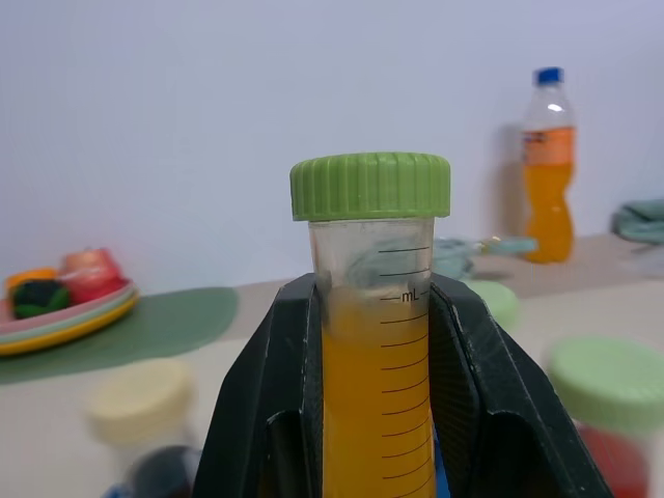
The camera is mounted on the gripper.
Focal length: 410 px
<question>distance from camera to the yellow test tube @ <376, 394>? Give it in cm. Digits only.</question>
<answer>8.7</answer>
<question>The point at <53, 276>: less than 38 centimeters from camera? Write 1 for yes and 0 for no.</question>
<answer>0</answer>
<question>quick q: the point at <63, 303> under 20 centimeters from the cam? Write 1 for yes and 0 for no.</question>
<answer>0</answer>
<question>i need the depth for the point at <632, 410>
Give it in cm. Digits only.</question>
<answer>11.4</answer>
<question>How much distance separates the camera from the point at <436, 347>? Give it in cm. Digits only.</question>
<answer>8.3</answer>
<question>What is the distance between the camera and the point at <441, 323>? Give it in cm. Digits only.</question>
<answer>7.9</answer>
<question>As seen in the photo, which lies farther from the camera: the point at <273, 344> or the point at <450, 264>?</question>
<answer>point at <450, 264></answer>
